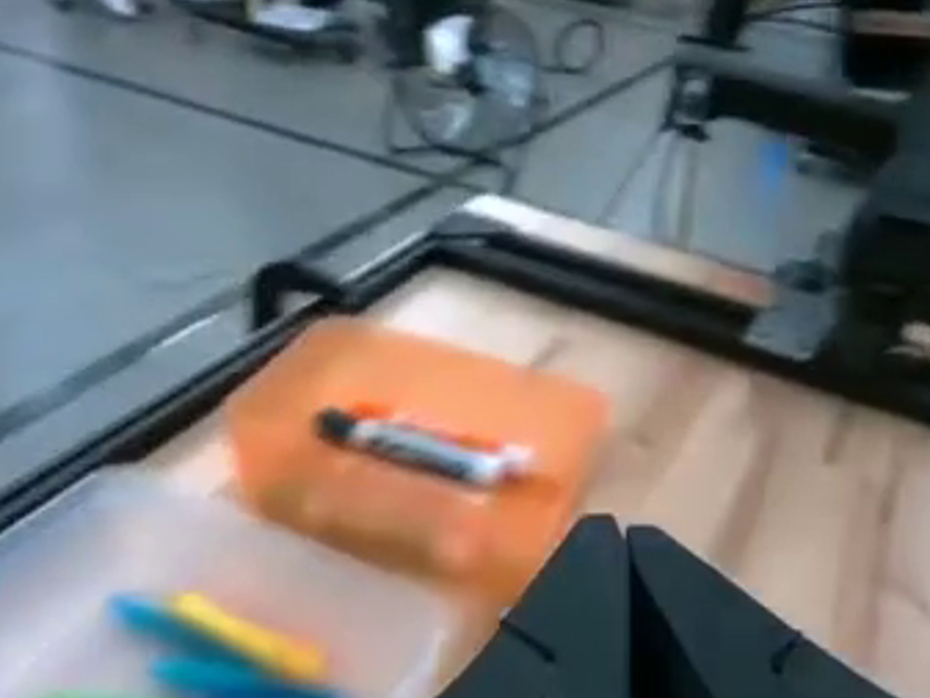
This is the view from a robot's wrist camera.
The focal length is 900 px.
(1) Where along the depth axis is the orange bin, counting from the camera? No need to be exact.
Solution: Close to 47 centimetres.
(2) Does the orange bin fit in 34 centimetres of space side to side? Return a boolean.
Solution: true
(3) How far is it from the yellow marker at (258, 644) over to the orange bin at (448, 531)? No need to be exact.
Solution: Straight line: 12 centimetres.
